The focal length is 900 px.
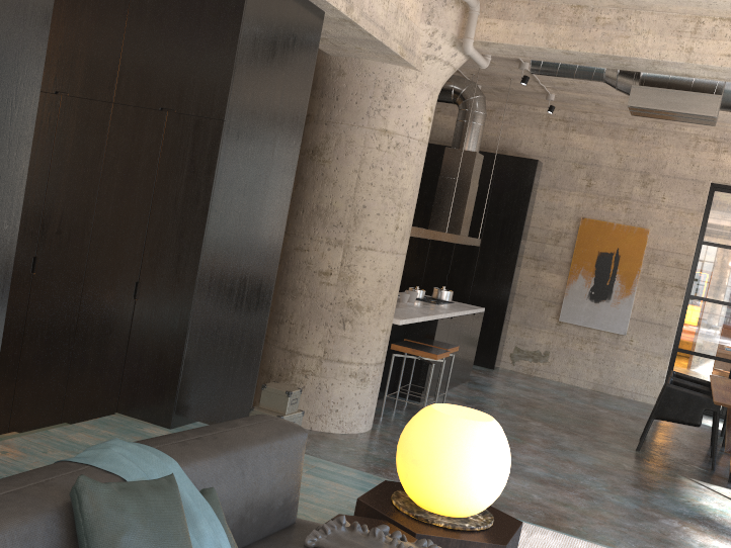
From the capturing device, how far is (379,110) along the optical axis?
7203mm

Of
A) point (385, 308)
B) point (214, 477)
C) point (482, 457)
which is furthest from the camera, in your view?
point (385, 308)

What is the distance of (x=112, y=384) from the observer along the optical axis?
504cm

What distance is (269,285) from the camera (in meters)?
5.72

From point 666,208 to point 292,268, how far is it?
6.94 metres

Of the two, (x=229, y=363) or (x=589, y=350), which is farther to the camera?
(x=589, y=350)

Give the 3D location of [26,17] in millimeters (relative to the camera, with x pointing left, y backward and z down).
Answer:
(1235, -3249, -936)

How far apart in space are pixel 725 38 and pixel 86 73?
4.41m

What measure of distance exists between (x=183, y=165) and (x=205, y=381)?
126cm

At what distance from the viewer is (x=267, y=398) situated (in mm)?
5169

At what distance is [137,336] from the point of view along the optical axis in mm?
4982

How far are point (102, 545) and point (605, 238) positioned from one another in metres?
11.7

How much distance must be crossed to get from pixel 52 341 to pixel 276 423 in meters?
2.89

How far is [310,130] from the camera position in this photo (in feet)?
24.4

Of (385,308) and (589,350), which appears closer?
(385,308)

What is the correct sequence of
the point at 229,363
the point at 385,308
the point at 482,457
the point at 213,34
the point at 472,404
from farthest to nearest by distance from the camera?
the point at 472,404
the point at 385,308
the point at 229,363
the point at 213,34
the point at 482,457

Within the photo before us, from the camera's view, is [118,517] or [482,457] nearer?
[118,517]

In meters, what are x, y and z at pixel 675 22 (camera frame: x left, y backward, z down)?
(-2.24, -6.65, -1.81)

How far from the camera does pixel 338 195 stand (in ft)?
23.8

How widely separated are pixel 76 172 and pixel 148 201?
1.71 feet

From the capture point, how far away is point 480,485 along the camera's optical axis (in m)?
3.45

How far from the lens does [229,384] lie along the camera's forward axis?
5.47 meters

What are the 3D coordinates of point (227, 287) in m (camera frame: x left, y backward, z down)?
(0.81, -5.20, 0.08)
